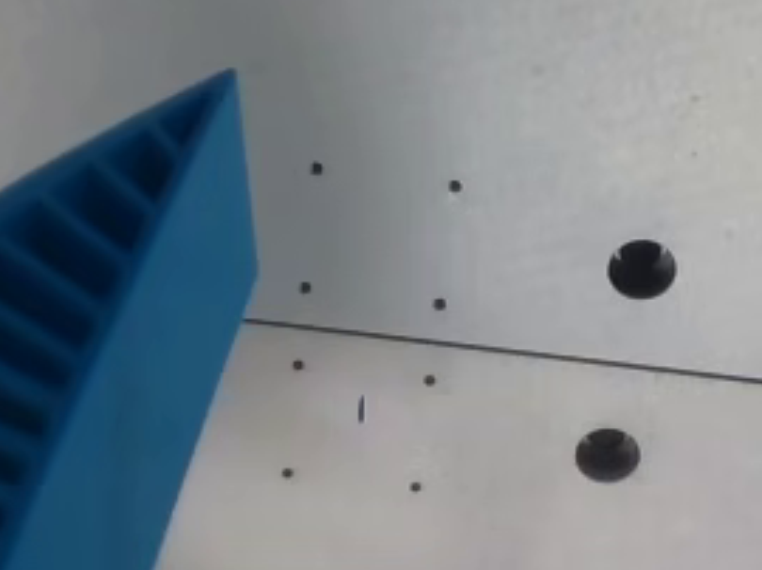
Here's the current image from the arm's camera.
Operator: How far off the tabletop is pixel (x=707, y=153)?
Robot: about 0.0 inches
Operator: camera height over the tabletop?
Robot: about 15.5 inches
